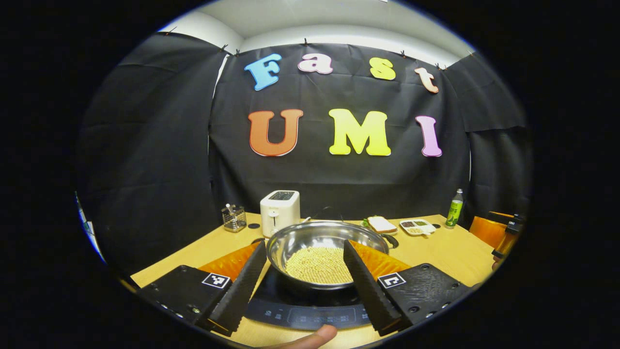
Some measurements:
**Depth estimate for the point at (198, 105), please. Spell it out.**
seventy-one centimetres

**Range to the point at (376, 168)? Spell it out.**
eighty-six centimetres

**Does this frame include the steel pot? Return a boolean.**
true

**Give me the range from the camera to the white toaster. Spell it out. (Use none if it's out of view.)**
fifty-five centimetres

